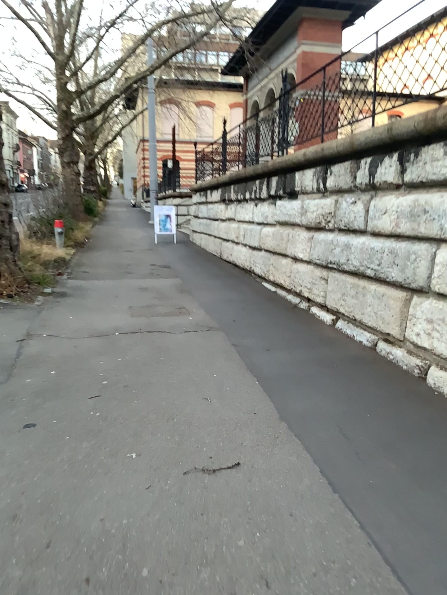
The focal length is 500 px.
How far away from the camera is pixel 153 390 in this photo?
3787mm

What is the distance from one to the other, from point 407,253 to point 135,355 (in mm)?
2603

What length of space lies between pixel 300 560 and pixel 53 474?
4.57 feet

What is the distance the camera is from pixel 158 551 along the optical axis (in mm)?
2100

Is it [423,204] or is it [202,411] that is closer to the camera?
[202,411]

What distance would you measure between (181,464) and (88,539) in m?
0.70

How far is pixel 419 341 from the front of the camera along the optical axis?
4.20 metres

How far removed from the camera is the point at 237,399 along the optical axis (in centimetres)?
363

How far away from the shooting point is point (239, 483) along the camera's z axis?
259 cm

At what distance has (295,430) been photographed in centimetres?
316

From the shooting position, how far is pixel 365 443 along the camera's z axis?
297 cm

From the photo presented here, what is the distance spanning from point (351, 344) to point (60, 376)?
278cm

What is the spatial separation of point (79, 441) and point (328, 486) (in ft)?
4.90

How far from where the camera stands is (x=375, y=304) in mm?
4828

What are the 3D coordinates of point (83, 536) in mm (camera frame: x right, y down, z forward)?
(-612, 1087, 2188)

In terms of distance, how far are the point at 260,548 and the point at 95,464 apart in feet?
3.61

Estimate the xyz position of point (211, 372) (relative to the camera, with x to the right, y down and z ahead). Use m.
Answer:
(-0.09, 0.68, 4.19)

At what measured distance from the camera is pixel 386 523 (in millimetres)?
2273

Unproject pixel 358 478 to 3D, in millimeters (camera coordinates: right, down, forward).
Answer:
(717, 992, 2615)
